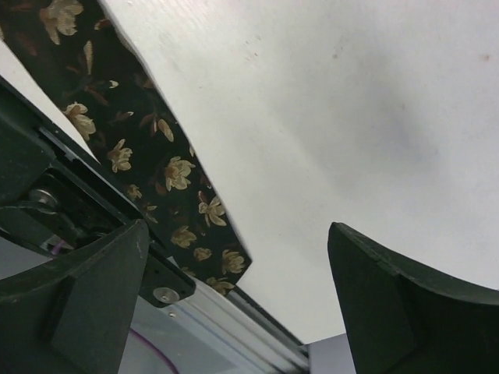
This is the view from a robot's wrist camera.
1. left or right of the jaws: the fabric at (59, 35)
left
2. how far away is the fabric from the camera in this shot
No need to be exact.
roughly 21 cm
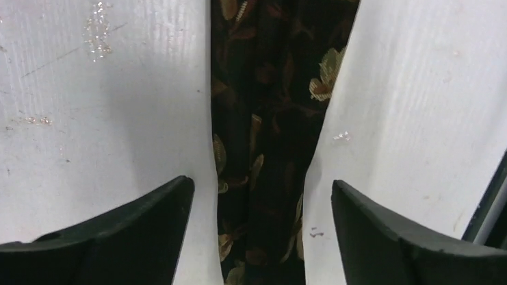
3. left or right of the jaws: the fabric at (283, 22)
right
4. how far away is the fabric from the camera in this shot
No need to be exact.
roughly 12 cm
